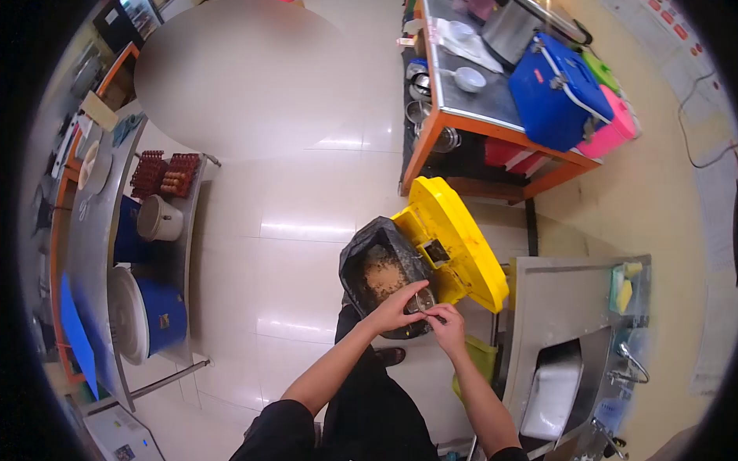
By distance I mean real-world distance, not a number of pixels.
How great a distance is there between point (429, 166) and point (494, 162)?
1.431ft

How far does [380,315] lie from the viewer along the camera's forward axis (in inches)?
20.33

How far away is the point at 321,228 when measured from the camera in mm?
1442

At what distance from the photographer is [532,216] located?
138.5 cm

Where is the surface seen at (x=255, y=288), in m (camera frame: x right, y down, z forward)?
(-0.670, 0.333, 1.275)

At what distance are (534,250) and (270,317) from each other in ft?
5.733

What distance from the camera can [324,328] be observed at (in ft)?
4.153

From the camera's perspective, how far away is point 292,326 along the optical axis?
1.249 m

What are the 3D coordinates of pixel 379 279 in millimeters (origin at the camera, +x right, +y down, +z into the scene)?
(45, 222, 1084)

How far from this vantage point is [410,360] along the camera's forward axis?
51.46 inches

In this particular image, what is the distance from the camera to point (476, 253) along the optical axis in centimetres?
47.8

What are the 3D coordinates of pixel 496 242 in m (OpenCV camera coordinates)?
(0.917, 0.088, 1.565)

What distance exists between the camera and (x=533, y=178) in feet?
3.957

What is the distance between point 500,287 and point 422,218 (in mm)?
440

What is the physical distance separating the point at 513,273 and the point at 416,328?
41.6 centimetres

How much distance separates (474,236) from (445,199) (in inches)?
4.10

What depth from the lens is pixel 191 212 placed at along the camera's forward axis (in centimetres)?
118.8
